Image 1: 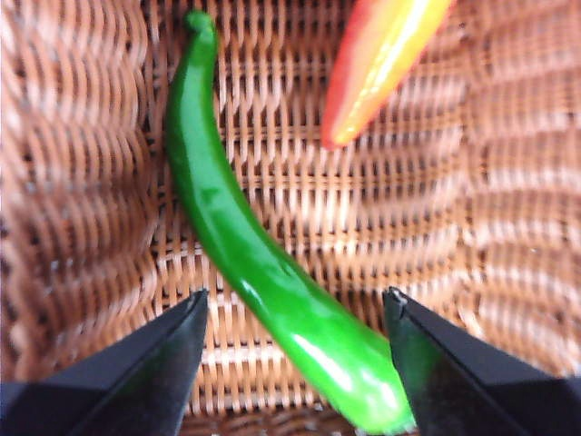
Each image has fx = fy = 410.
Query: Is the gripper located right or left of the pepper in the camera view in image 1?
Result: Left.
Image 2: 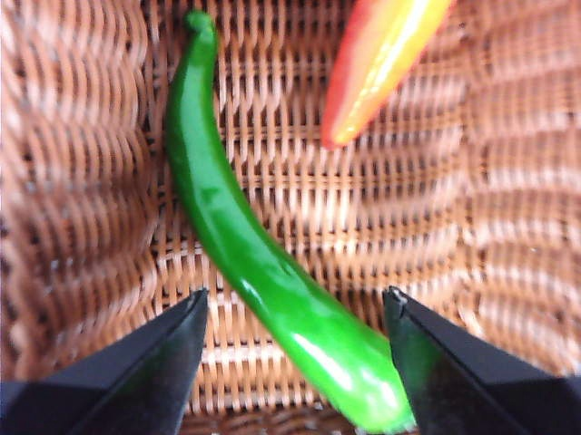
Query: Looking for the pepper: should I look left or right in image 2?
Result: Right.
